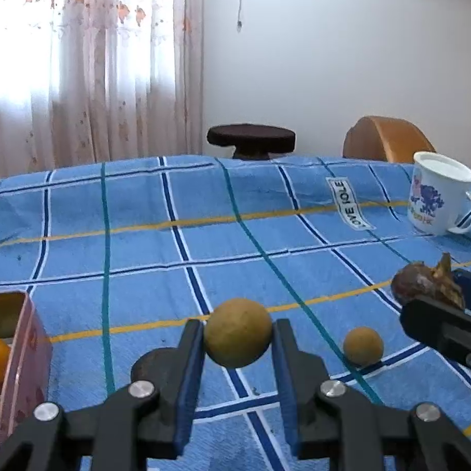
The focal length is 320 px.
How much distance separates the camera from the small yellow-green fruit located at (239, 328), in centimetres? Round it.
roughly 11 centimetres

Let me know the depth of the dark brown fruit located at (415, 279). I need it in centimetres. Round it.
roughly 12 centimetres

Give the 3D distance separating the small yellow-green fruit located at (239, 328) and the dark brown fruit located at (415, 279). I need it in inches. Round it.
roughly 3 inches

